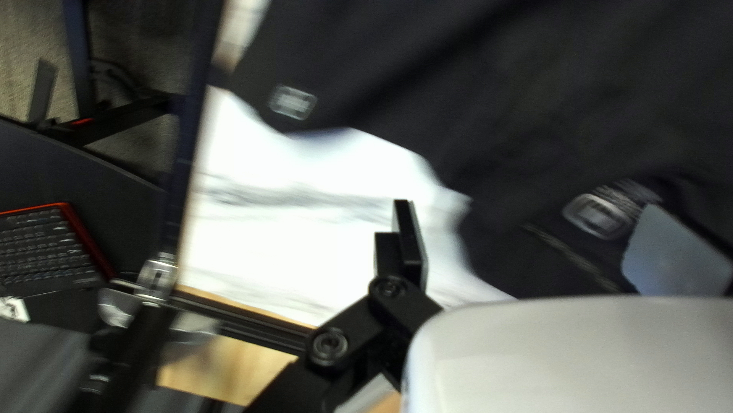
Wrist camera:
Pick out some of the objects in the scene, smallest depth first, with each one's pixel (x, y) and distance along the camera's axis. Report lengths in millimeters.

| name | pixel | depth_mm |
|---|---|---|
| black cloth | [523, 109] | 254 |
| black keyboard | [44, 249] | 574 |

